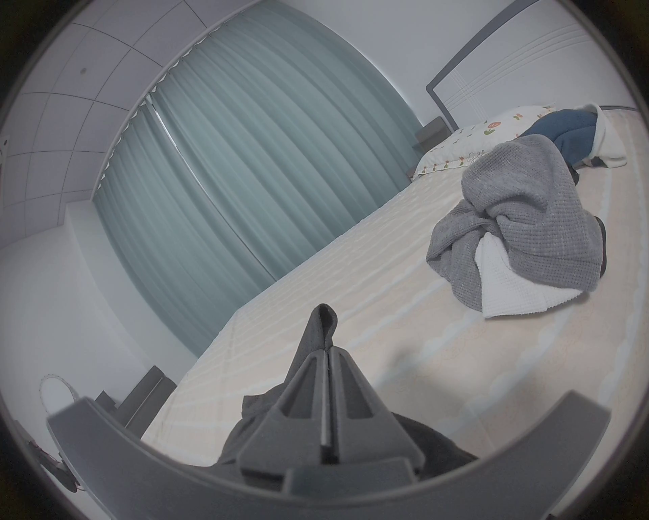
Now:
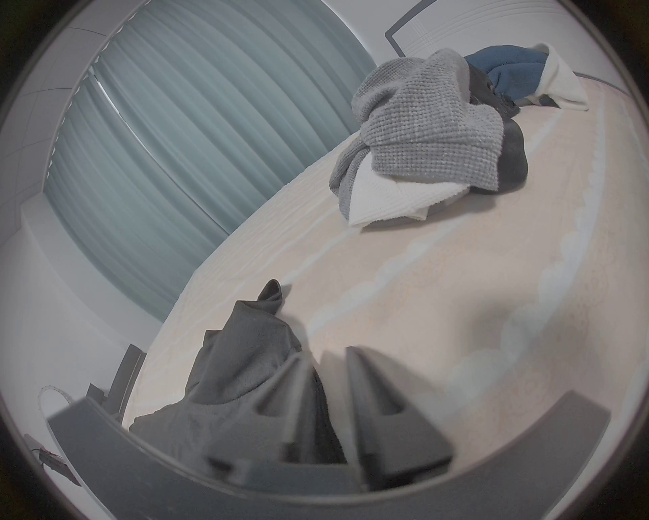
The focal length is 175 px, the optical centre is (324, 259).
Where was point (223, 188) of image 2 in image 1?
[273, 233]
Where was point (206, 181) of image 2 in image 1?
[257, 225]
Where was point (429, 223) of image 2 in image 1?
[547, 314]
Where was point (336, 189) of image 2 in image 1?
[434, 262]
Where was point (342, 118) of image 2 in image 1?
[389, 172]
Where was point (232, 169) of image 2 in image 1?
[283, 216]
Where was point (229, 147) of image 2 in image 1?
[281, 195]
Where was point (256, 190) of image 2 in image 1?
[305, 238]
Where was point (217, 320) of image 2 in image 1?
hidden
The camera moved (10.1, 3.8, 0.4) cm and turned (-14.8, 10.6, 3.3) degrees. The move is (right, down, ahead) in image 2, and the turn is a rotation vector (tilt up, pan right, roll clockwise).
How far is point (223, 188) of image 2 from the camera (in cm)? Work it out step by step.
In image 1: (273, 233)
Lens distortion: too large to triangulate
Depth by eye ≈ 110.6 cm
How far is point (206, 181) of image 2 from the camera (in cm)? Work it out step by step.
In image 1: (257, 225)
Lens distortion: too large to triangulate
Depth by eye ≈ 105.6 cm
